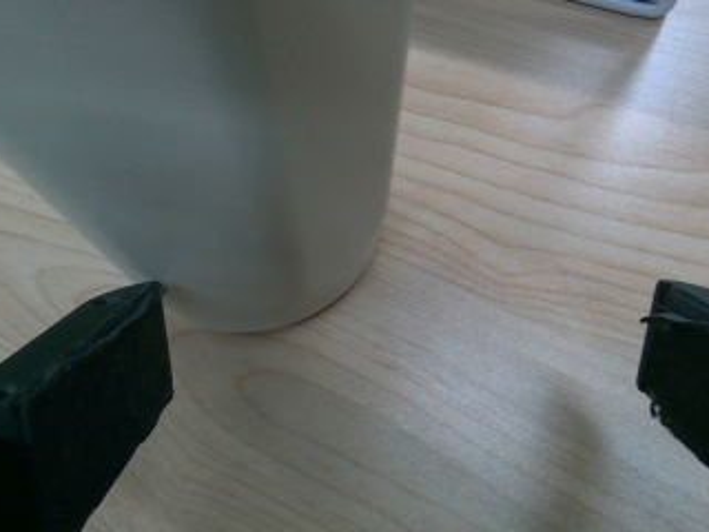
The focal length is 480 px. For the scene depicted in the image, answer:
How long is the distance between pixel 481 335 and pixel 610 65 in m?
0.115

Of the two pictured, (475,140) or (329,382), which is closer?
(329,382)

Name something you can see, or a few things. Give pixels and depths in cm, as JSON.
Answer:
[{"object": "tumbler", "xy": [193, 145], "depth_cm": 6.2}]

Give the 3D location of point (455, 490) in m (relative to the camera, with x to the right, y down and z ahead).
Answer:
(0.021, 0.048, 0.102)

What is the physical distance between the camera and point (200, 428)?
11.1 centimetres

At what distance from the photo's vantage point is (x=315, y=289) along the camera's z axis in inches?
4.33

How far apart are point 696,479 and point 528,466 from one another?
0.115 ft

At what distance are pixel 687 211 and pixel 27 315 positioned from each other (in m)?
0.184

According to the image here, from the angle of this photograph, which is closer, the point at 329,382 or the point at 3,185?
the point at 329,382

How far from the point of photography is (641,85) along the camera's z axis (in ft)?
0.525

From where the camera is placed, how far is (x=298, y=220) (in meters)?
0.083

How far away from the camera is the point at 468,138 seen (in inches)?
5.98

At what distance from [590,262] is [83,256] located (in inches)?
5.53

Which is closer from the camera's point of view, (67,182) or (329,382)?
(67,182)

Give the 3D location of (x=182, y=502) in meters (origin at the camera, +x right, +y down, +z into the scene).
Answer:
(-0.037, 0.051, 0.104)

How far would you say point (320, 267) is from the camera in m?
0.102

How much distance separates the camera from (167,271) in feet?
0.275

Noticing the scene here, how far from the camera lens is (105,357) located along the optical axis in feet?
0.220
